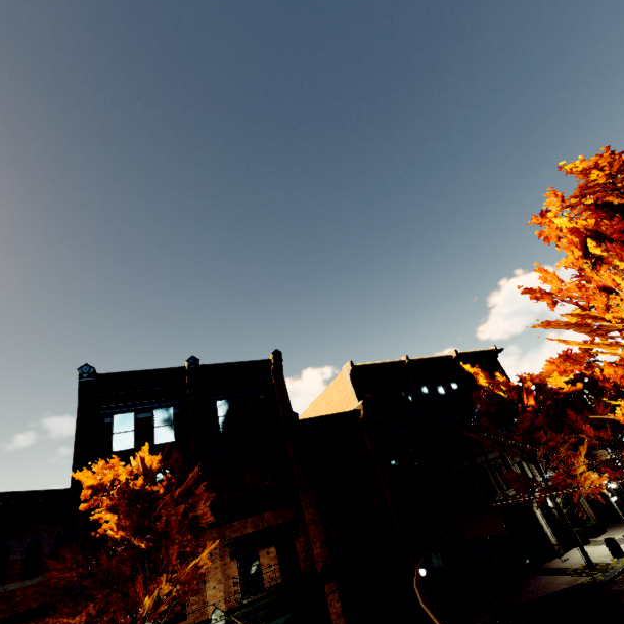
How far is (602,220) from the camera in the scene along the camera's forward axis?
14.0 meters

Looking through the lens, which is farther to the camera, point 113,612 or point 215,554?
point 215,554

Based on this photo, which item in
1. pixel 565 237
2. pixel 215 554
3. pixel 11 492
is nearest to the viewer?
pixel 565 237

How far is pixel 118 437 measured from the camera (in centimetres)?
1560

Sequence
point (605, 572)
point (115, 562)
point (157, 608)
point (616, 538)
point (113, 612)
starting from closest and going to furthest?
point (157, 608)
point (113, 612)
point (115, 562)
point (605, 572)
point (616, 538)

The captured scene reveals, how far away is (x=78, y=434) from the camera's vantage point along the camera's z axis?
14808mm

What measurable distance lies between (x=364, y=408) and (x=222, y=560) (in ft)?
35.2

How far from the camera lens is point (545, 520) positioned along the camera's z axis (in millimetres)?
21492

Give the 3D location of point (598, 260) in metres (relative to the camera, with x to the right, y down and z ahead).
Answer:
(6.34, -1.12, 7.34)

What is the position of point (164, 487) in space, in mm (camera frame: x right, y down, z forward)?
(-5290, 6297, 11499)

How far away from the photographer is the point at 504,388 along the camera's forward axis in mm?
19901

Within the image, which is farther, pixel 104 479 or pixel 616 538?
pixel 616 538

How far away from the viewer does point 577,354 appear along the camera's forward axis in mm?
7540

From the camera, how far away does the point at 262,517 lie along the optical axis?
15668 millimetres

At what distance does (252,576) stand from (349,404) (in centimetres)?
1147

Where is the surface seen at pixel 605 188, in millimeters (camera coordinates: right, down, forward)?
(11819, -4936, 13454)

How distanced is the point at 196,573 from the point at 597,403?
27683mm

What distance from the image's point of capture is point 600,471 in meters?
23.7

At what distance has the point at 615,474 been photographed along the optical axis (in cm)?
2261

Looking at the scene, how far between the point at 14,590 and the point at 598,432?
32.3 meters

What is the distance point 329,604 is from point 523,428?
45.3 feet

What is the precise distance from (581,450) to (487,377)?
654cm

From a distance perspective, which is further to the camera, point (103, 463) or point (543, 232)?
point (543, 232)
